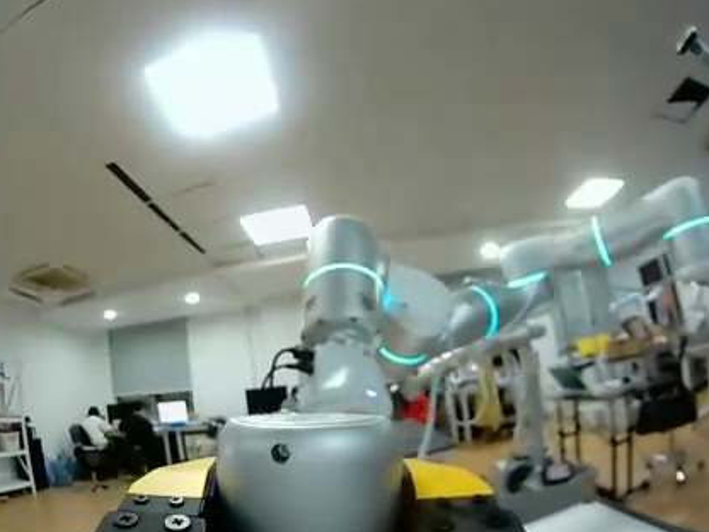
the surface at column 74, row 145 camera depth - 65in
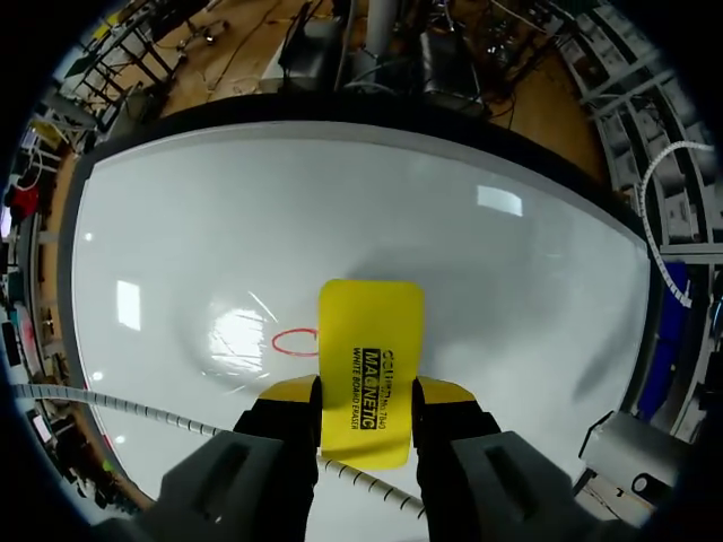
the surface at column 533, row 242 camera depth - 6in
